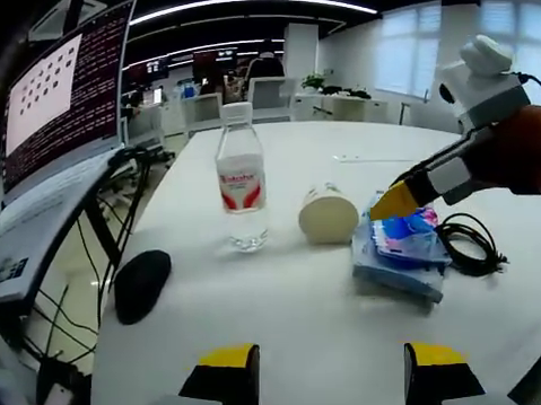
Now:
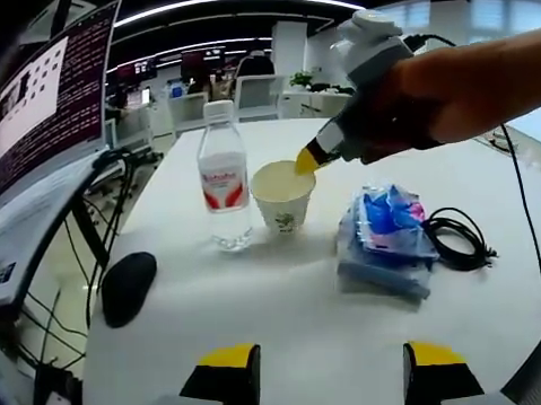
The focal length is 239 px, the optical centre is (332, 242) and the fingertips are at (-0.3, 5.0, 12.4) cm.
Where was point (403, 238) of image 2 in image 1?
[417, 243]
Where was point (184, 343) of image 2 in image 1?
[195, 341]
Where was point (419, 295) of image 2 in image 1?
[431, 298]
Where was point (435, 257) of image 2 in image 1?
[447, 262]
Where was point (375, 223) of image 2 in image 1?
[389, 228]
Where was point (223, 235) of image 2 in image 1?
[238, 235]
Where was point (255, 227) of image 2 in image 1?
[271, 228]
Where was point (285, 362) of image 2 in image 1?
[295, 363]
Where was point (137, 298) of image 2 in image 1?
[150, 296]
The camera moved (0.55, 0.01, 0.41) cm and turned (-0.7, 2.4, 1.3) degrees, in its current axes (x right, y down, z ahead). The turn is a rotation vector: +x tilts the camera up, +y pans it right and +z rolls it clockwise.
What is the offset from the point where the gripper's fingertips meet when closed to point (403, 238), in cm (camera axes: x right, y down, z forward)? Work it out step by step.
In image 1: (417, 243)
Lens distortion: small
Corrected for the turn = (417, 243) rotated by (0.7, -2.4, -1.3) degrees = (406, 238)
Disparity in x = 406 - 403 = 3 px, too small to triangulate
Estimated depth ≈ 25.8 cm
Right of the camera = (x - centre x) * depth / focal length = (403 - 332) * 25.8 / 239 = 7.7 cm
Down from the camera = (y - centre y) * depth / focal length = (238 - 242) * 25.8 / 239 = -0.4 cm
Offset = (right, down, depth) - fingertips = (7.7, -0.4, 25.8) - (-0.3, 5.0, 12.4) = (8.0, -5.4, 13.4) cm
Would closing now pinch that exact spot? no
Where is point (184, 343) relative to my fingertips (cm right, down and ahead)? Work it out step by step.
In image 1: (195, 341)
Lens distortion: too large to triangulate
Estimated depth ≈ 17.5 cm
Right of the camera ≈ -13.7 cm
Down from the camera ≈ 9.4 cm
Offset = (right, down, depth) - fingertips = (-13.7, 9.4, 17.5) - (-0.3, 5.0, 12.4) = (-13.4, 4.4, 5.1) cm
Would closing now pinch that exact spot? no
